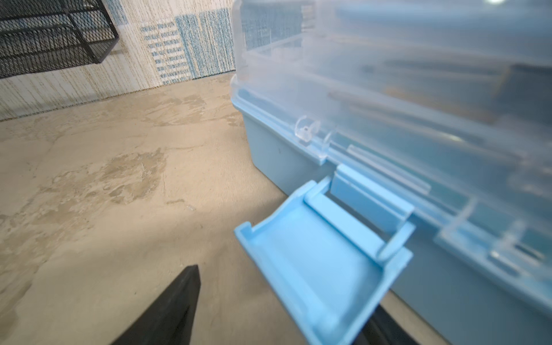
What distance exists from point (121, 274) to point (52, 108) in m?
0.477

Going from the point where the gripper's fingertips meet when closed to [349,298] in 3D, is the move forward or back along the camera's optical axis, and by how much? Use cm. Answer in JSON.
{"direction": "back", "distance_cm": 3.2}

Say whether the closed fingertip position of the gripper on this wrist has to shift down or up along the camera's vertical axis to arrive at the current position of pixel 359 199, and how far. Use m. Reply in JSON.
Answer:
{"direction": "up", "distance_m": 0.038}

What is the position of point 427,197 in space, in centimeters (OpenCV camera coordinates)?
(5.7, 1.0, 6.8)

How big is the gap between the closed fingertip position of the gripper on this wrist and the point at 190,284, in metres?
0.034

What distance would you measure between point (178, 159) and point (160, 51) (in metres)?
0.306

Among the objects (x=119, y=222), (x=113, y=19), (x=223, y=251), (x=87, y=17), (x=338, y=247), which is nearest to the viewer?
(x=338, y=247)

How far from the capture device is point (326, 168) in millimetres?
97

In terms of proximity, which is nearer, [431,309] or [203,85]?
[431,309]

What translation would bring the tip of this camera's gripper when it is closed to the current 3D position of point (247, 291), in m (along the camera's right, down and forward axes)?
(-0.011, 0.024, 0.029)

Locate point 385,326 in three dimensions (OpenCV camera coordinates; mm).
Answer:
(37, 46, 59)

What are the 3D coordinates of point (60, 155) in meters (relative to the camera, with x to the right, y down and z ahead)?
(-0.275, -0.013, 0.259)

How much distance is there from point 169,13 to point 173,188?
0.365m

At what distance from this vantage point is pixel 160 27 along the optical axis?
0.386 meters

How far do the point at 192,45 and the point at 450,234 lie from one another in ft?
1.612

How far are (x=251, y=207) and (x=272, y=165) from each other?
39mm

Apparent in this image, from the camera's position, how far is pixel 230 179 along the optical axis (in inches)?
7.64

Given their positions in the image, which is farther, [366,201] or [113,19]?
[113,19]

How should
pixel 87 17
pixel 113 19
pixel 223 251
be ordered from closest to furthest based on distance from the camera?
pixel 223 251 < pixel 87 17 < pixel 113 19

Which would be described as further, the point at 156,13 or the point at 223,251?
the point at 156,13

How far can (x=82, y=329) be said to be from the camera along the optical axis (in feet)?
0.386

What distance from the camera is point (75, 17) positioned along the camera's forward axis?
0.324m

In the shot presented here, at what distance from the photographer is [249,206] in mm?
168

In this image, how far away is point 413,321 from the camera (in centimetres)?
10.5

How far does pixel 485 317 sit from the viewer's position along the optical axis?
0.238ft

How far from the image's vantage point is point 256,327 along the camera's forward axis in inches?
4.33

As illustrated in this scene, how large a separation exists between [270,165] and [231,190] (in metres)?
0.046
